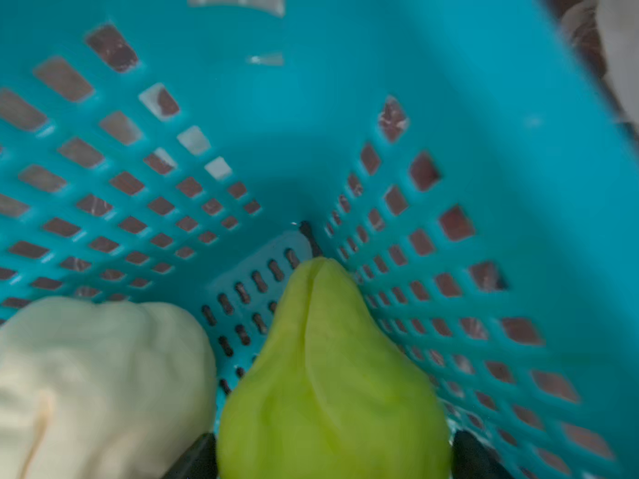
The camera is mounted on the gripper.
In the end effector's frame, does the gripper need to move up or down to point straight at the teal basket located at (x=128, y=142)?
Up.
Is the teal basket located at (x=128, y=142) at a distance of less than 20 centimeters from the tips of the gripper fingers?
Yes.
